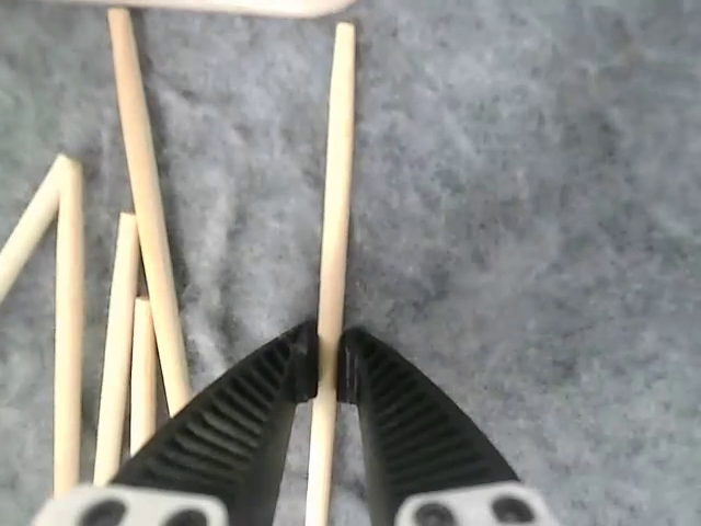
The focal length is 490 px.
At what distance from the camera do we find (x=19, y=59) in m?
0.11

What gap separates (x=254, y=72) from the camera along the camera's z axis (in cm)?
10.7

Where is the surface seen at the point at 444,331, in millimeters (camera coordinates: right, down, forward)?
(19, 16, 114)

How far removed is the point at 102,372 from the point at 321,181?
0.240 ft

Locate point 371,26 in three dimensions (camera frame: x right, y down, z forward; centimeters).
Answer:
(0.2, -4.9, 10.3)

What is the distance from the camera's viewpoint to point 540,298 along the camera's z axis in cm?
11.1

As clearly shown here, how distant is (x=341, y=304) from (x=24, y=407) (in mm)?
88

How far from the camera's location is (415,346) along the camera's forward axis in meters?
0.12

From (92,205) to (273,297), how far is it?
0.156 feet

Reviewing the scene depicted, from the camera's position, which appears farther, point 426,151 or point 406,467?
point 426,151

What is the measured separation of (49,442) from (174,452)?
0.07 meters

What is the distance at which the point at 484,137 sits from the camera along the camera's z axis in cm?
10.5

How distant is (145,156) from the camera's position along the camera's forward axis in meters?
0.11

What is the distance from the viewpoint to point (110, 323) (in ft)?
0.39

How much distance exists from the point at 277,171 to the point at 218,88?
0.072ft

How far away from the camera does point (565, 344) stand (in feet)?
0.37

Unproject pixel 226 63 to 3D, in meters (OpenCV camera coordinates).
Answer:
(-0.029, -0.044, 0.108)

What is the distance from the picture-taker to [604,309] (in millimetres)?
110

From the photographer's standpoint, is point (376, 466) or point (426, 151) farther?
point (426, 151)

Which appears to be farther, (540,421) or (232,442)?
(540,421)
